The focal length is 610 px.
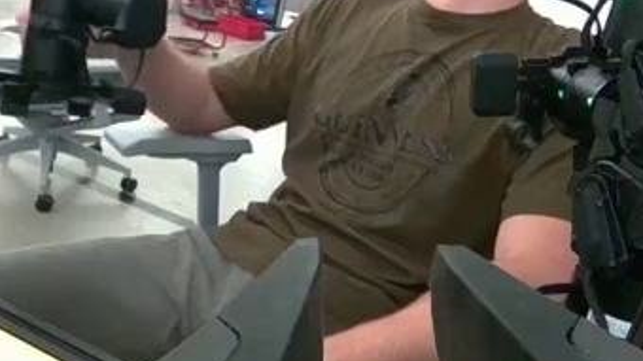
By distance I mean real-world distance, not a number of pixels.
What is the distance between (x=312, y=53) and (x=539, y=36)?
0.25m

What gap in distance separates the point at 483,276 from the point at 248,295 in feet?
0.11

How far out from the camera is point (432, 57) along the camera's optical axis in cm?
62.0

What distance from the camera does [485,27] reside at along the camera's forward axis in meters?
0.62

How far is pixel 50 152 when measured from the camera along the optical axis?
97.55 inches

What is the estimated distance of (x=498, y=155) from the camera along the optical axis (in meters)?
0.58

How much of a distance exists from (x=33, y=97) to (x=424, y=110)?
0.36 meters

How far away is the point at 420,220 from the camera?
603 millimetres

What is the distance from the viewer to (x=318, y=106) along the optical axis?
0.67 meters

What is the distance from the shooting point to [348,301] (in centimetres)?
62.4

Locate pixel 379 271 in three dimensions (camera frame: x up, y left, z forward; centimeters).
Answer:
(-9.1, -5.9, 62.5)

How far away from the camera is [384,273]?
0.62 meters

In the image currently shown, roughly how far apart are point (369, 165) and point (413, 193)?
56 mm

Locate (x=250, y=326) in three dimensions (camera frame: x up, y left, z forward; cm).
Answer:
(-1.7, 0.8, 7.4)

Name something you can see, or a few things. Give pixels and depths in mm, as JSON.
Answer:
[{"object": "seated person", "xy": [396, 137], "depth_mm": 620}]
